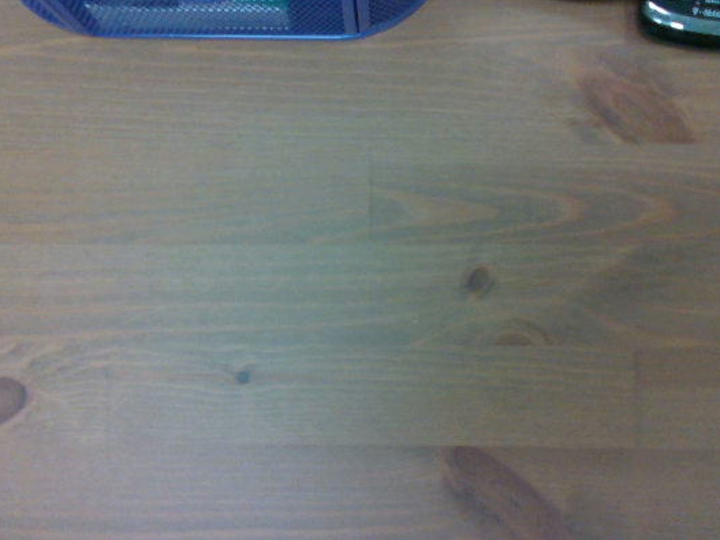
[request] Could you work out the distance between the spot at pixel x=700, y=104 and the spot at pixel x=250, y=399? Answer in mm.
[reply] About 284 mm.
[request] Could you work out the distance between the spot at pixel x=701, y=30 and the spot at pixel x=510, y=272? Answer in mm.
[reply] About 160 mm.
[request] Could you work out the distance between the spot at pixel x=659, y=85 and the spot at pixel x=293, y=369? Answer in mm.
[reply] About 247 mm.
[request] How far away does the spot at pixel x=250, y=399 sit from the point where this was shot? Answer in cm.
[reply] About 43.1 cm.
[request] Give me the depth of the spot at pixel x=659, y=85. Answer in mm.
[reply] About 449 mm.
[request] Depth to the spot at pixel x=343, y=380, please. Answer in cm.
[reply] About 43.2 cm.
